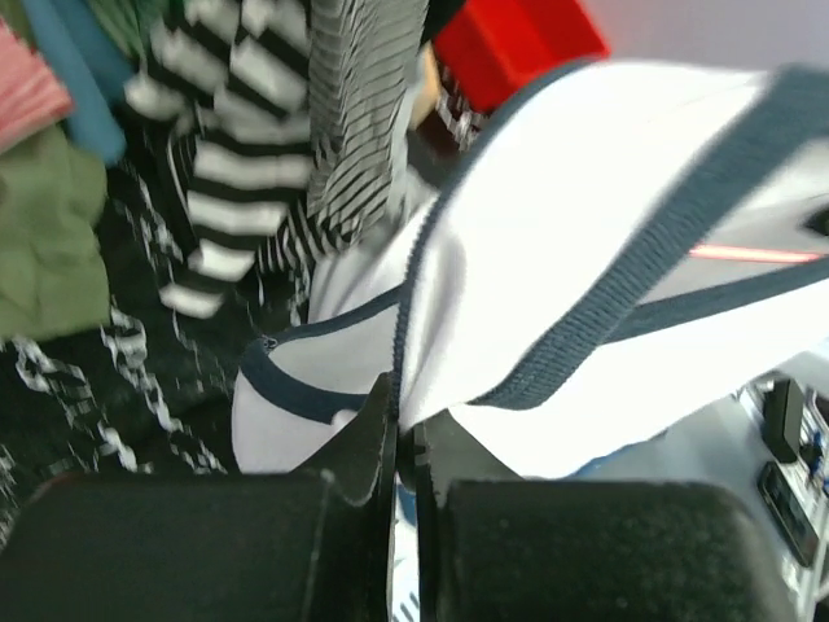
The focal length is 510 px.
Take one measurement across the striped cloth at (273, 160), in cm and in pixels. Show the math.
Physical span ~ 20.3 cm
Opposite edges: (159, 160), (404, 160)
Apparent span = 404 - 159 = 245 px
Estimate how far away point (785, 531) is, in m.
0.735
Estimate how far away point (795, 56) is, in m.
0.625
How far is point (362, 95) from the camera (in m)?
0.322
